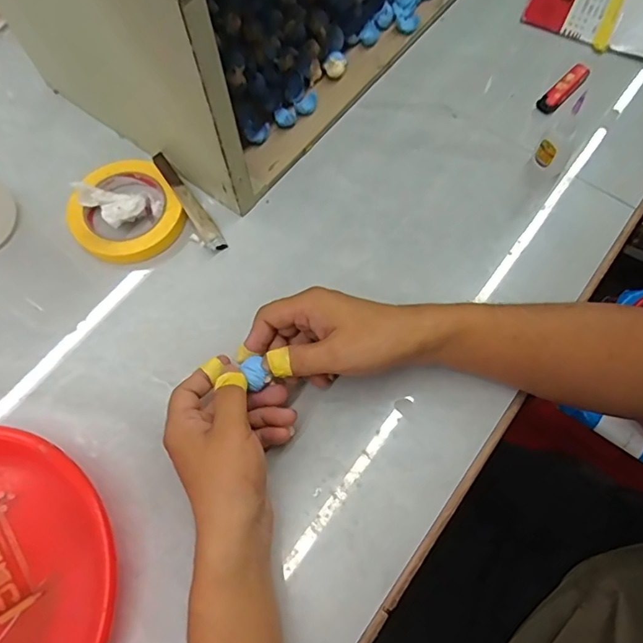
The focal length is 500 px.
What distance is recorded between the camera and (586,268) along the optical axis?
0.489 m

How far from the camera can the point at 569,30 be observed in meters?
0.589

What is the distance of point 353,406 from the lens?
43.1 cm

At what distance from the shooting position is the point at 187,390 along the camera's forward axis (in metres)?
0.395

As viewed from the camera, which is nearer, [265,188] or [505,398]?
[505,398]

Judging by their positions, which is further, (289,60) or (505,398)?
(289,60)

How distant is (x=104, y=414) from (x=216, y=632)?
21.5cm

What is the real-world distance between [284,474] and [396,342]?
14.8 centimetres

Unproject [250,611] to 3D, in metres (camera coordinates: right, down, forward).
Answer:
(-0.046, 0.190, 0.313)

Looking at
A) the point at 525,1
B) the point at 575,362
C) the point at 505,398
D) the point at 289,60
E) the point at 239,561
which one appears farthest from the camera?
the point at 525,1

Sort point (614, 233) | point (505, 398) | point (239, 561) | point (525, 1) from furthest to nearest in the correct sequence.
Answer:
point (525, 1) > point (614, 233) > point (505, 398) > point (239, 561)

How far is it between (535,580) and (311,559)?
244 millimetres

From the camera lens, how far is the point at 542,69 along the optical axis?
582 millimetres

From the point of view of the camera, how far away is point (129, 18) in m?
0.380

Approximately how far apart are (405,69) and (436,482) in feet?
1.487

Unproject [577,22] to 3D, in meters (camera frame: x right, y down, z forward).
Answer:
(0.295, -0.341, 0.590)

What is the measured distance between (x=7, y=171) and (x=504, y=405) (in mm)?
545

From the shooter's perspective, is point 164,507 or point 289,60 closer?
point 164,507

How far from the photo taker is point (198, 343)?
46.3 cm

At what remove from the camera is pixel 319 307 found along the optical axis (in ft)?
1.249

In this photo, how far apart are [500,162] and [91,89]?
418mm

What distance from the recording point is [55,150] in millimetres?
553

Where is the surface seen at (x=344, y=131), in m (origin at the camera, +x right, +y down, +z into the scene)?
(0.026, -0.198, 0.546)
